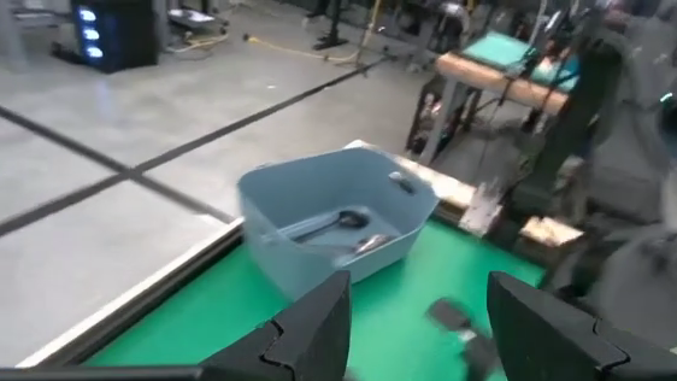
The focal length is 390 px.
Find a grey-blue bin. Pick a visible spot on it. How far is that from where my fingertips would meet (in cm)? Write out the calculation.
Where the fingertips would meet: at (420, 289), depth ≈ 11.0 cm
Grey-blue bin: at (334, 229), depth ≈ 65.2 cm
Forward = object depth − fingertip depth = 65.2 − 11.0 = 54.2 cm
Right of the fingertips ≈ -9.4 cm
Down from the fingertips ≈ -0.4 cm
Straight-line distance = √(forward² + right² + down²) = √(54.2² + (-9.4)² + (-0.4)²) = 55.0 cm
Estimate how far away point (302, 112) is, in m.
2.875
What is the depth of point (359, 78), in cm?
370.1
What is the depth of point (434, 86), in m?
2.562
